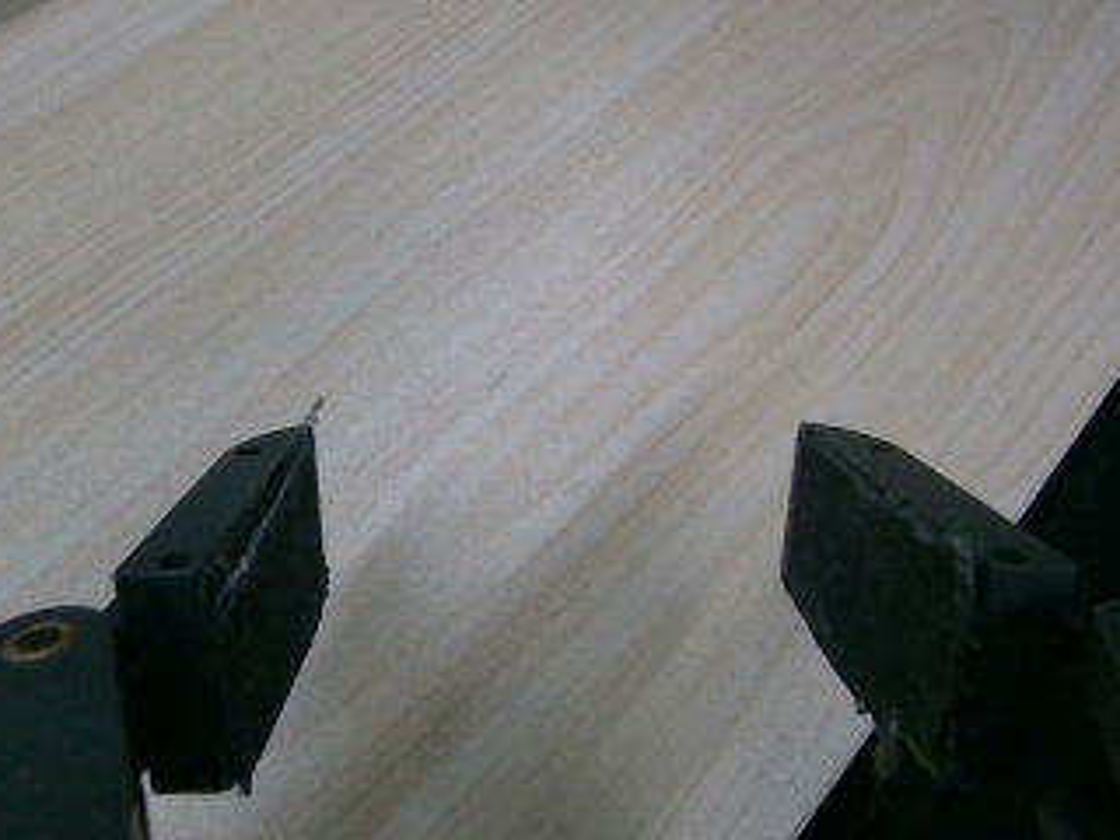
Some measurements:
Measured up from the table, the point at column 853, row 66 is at 0 cm.
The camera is 12 cm above the table.
